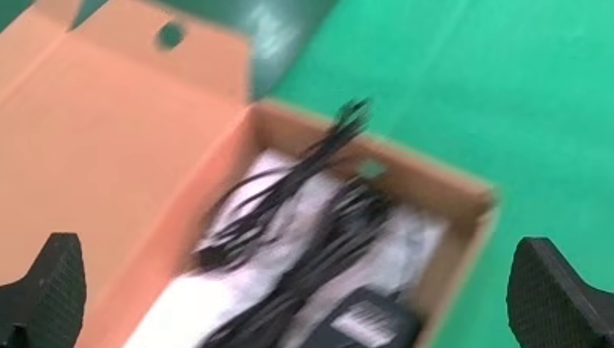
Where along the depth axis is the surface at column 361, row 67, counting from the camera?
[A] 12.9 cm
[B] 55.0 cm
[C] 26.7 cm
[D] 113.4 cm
[B]

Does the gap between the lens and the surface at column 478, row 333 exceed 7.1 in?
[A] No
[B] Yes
[B]

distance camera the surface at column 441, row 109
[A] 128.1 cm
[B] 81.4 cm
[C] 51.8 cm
[C]

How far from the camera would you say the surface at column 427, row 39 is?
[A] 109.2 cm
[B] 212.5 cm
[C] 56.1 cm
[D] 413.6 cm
[C]

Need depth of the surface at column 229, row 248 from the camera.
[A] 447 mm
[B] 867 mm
[A]

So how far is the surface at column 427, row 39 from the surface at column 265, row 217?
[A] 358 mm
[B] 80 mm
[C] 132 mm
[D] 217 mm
[D]

